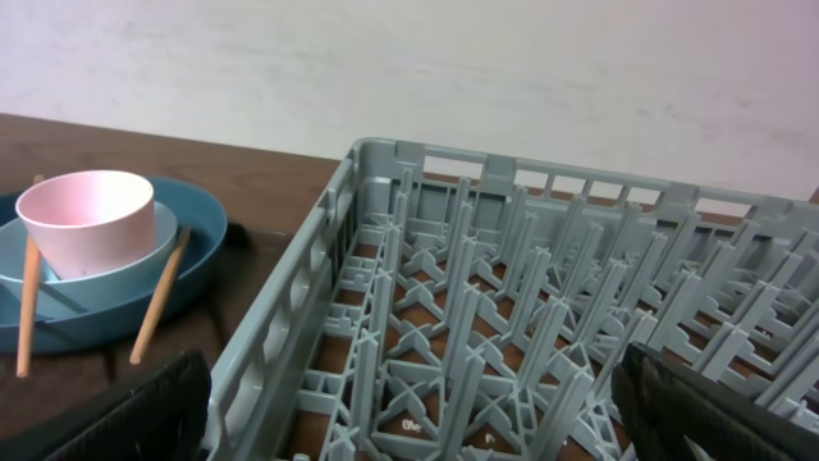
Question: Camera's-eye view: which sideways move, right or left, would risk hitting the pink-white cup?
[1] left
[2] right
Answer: [1]

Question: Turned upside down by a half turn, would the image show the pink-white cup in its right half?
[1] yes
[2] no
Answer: [1]

